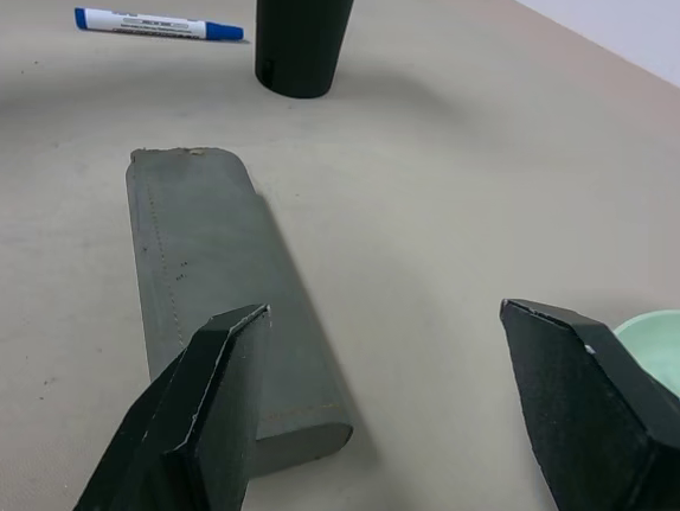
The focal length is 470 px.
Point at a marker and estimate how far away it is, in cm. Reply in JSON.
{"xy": [158, 24], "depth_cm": 35.3}
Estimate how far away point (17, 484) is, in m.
0.137
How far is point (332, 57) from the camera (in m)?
0.315
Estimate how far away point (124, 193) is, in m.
0.233
